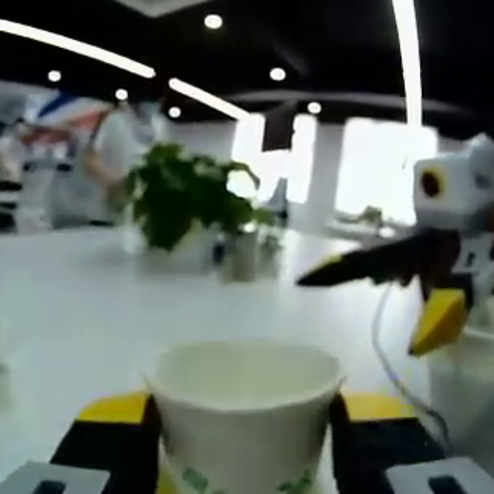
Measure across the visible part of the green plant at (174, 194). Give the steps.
True size ≈ 30.6 cm
Edge pixels: (131, 206), (253, 173)
Size in pixels = sqrt((253 - 131)^2 + (206 - 173)^2) = 126 px
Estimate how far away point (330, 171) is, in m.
5.450
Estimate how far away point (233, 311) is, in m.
0.561
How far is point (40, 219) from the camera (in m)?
2.331
